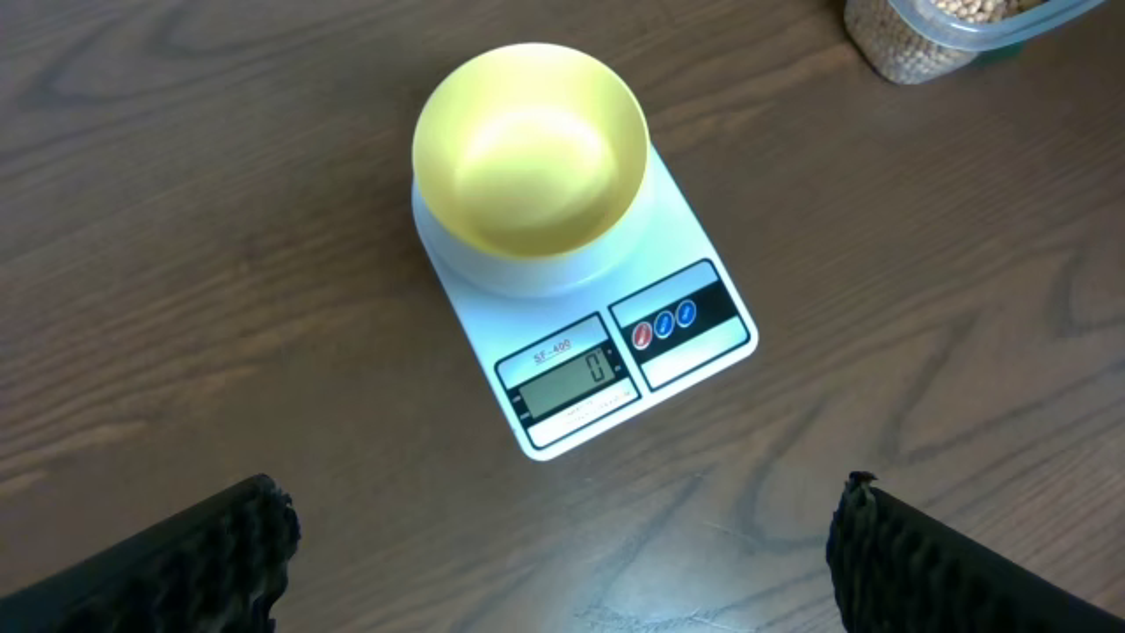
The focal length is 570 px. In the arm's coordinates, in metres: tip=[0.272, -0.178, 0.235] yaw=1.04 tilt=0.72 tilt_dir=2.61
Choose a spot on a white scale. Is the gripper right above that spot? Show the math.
White scale: pixel (591, 352)
Going straight down, the gripper lands at: (566, 484)
Offset right in the image ≈ 0.014 m
Offset up in the image ≈ 0.072 m
Image right, in the arm's axes = (cos(yaw), sin(yaw)) = (cos(1.04), sin(1.04)) = (0.506, 0.862)
Image up, in the arm's axes = (-sin(yaw), cos(yaw)) = (-0.862, 0.506)
Move = offset right × image right + offset up × image up = 0.014 × (0.506, 0.862) + 0.072 × (-0.862, 0.506) = (-0.055, 0.049) m
Goal = tip + move = (0.272, -0.178) + (-0.055, 0.049) = (0.217, -0.129) m
Distance to move = √((-0.055)² + 0.049²) = 0.074 m
Lined up (within 0.02 m)? 0.074 ≥ 0.02, so no
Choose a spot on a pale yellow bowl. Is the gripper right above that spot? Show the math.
Pale yellow bowl: pixel (533, 130)
Going straight down, the gripper lands at: (566, 484)
Offset right in the image ≈ -0.020 m
Offset up in the image ≈ 0.197 m
Image right, in the arm's axes = (cos(yaw), sin(yaw)) = (cos(1.04), sin(1.04)) = (0.506, 0.862)
Image up, in the arm's axes = (-sin(yaw), cos(yaw)) = (-0.862, 0.506)
Move = offset right × image right + offset up × image up = -0.020 × (0.506, 0.862) + 0.197 × (-0.862, 0.506) = (-0.180, 0.082) m
Goal = tip + move = (0.272, -0.178) + (-0.180, 0.082) = (0.092, -0.096) m
Distance to move = √((-0.180)² + 0.082²) = 0.198 m
Lined up (within 0.02 m)? 0.198 ≥ 0.02, so no
